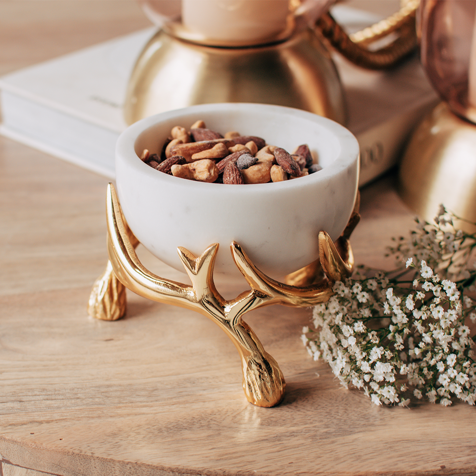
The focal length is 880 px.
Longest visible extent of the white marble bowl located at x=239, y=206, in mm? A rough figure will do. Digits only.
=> 126
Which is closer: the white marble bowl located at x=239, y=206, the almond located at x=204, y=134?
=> white marble bowl
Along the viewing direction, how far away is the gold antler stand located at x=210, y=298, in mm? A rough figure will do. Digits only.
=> 470
